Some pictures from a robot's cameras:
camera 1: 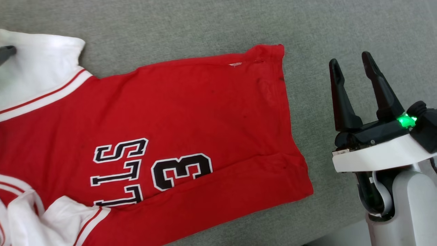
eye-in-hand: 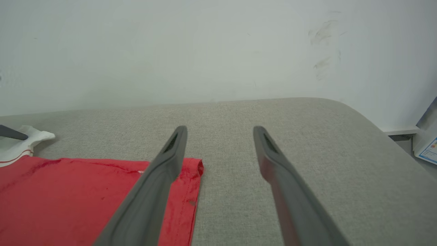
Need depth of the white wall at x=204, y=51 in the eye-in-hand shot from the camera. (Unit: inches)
approximately 19.4 inches
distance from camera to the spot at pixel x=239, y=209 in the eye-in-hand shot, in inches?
approximately 7.2 inches
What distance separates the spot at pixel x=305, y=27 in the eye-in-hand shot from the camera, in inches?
approximately 18.0 inches
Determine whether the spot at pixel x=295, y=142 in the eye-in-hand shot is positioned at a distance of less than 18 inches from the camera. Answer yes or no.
yes
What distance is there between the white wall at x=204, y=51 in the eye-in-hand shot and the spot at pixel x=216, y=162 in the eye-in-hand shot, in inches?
approximately 14.6 inches
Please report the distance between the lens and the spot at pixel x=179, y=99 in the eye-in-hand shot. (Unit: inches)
approximately 22.9 inches
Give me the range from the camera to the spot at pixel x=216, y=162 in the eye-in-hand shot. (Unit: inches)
approximately 9.2 inches
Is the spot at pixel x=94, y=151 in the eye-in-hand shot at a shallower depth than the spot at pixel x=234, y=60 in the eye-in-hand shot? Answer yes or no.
yes
